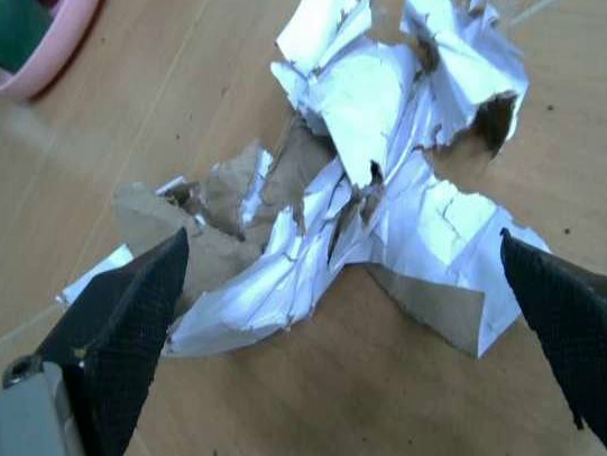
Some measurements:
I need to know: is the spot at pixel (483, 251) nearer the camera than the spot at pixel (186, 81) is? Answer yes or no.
Yes.

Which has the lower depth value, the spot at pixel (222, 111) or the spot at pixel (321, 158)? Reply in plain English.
The spot at pixel (321, 158) is nearer.

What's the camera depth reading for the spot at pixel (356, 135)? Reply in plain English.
I'd estimate 0.138 m.

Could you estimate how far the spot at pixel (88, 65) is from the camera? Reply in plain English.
Estimated at 0.376 m.

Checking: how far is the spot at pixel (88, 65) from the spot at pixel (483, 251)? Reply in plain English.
Just about 0.396 m.

